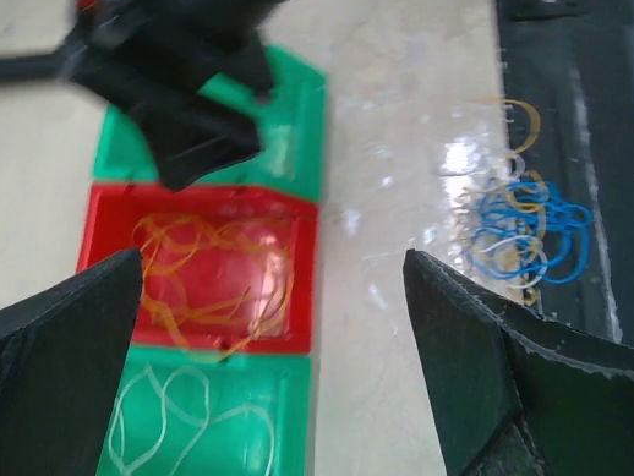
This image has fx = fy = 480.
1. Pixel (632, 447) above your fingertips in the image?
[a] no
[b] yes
[a]
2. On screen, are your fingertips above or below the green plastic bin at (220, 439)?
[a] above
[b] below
[a]
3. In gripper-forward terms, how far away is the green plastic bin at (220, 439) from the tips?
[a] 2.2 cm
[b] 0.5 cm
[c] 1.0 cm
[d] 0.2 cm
[a]
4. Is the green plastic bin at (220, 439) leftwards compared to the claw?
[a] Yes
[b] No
[a]
